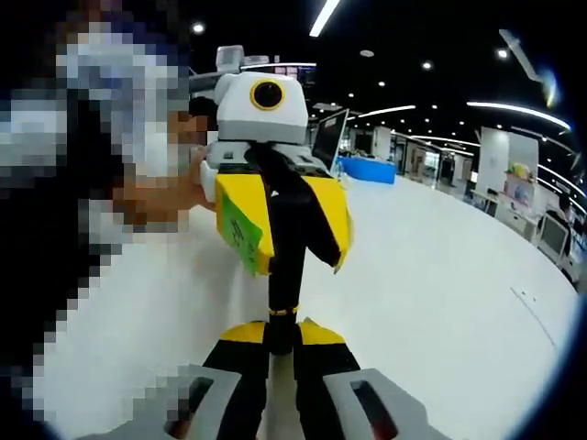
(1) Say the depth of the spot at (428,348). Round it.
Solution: Approximately 10 centimeters
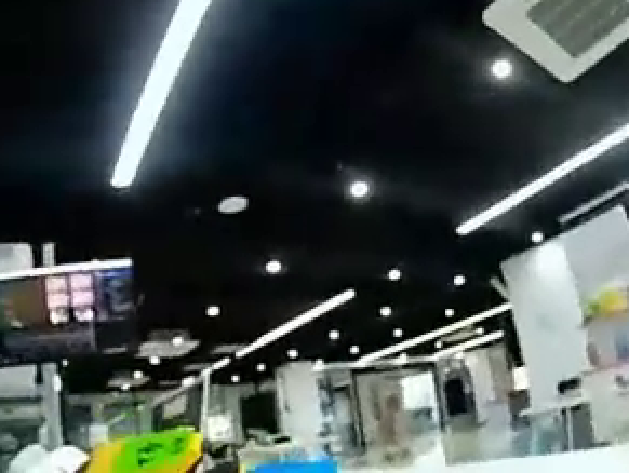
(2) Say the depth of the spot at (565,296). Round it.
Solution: Approximately 454 centimeters
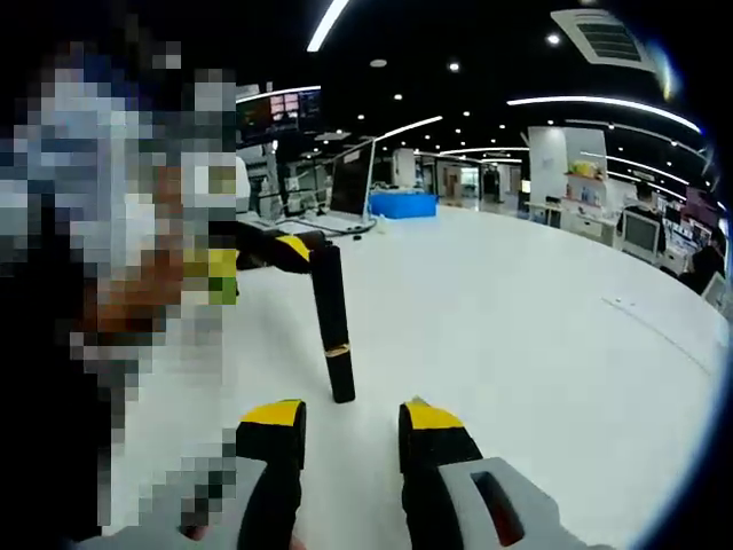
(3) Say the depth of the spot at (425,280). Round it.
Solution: Approximately 34 centimeters
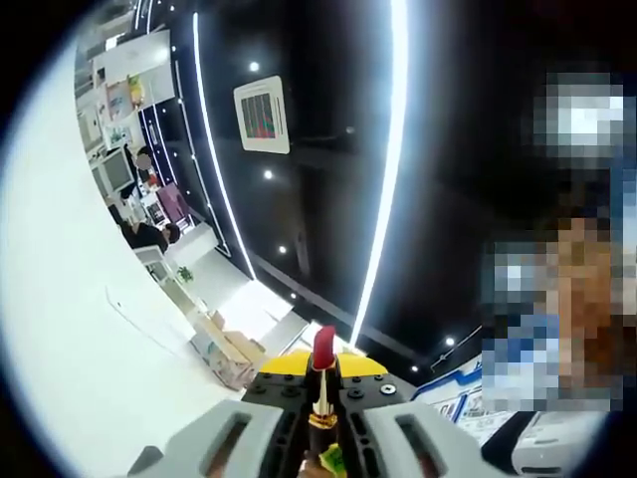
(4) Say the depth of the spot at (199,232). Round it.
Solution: Approximately 582 centimeters
